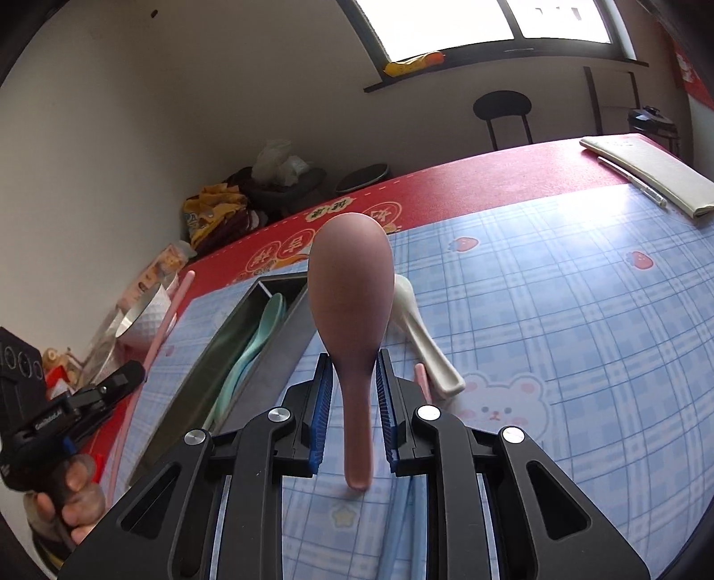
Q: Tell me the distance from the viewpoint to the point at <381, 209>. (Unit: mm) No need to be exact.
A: About 390 mm
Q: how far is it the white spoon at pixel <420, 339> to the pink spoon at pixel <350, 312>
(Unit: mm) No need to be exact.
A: About 100 mm
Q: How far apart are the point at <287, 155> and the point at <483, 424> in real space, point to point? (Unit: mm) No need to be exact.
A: About 1100 mm
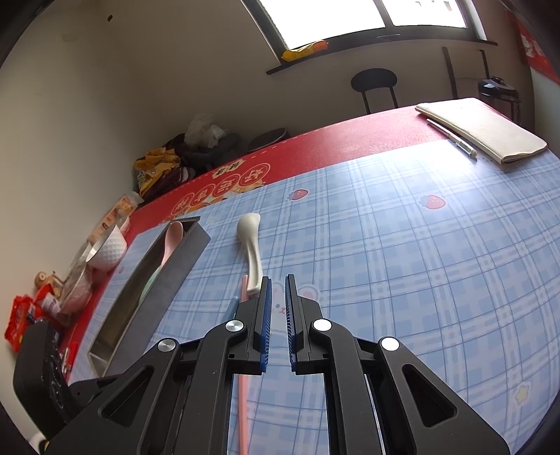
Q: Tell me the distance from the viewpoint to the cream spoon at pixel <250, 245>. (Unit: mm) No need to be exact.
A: About 254 mm
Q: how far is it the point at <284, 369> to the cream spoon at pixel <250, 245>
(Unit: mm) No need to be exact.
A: About 148 mm
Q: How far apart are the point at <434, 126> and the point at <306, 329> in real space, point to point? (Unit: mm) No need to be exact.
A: About 399 mm
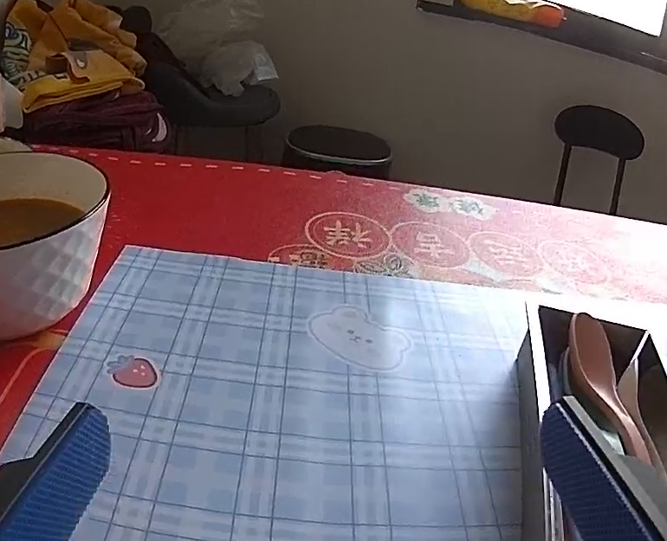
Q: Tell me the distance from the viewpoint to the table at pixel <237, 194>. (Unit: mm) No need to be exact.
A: About 495 mm
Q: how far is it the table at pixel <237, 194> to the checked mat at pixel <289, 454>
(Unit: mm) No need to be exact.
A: About 307 mm
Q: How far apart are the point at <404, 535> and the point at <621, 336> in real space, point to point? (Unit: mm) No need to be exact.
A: About 196 mm
